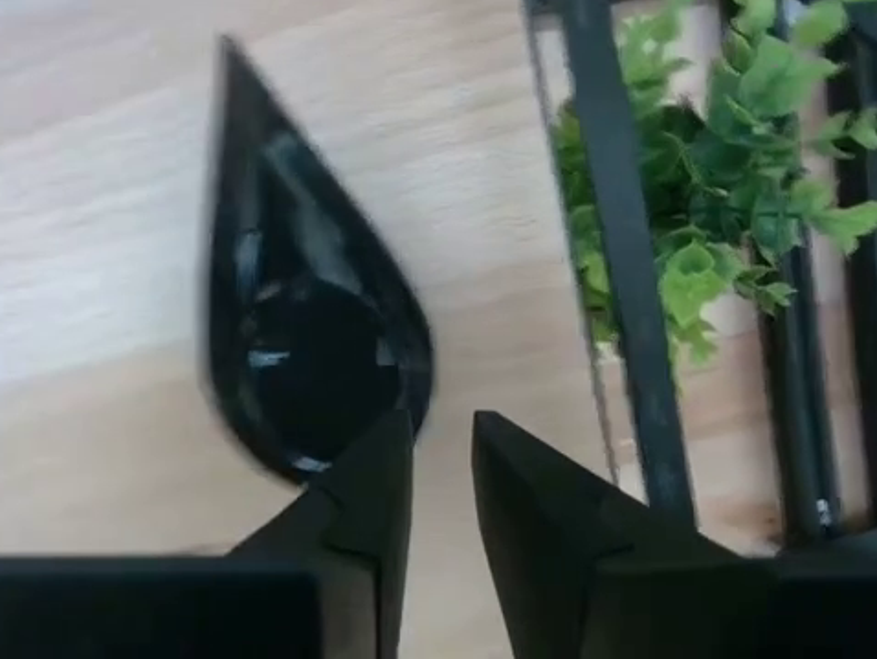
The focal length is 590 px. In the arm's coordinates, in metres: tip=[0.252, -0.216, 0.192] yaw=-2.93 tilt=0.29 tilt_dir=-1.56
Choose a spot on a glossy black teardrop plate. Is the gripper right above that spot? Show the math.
Glossy black teardrop plate: pixel (321, 353)
Where the gripper would land: (418, 392)
Error right in the picture ≈ -0.023 m
Error up in the picture ≈ 0.010 m
Picture right, in the arm's axes = (cos(yaw), sin(yaw)) = (cos(-2.93), sin(-2.93)) = (-0.978, -0.210)
Picture up, in the arm's axes = (-sin(yaw), cos(yaw)) = (0.210, -0.978)
Move = error right × picture right + error up × picture up = -0.023 × (-0.978, -0.210) + 0.010 × (0.210, -0.978) = (0.025, -0.005) m
New position = tip + move = (0.252, -0.216) + (0.025, -0.005) = (0.277, -0.221) m
Length of the move = √(0.025² + (-0.005)²) = 0.025 m
Lined up (within 0.02 m)? 0.025 ≥ 0.02, so no
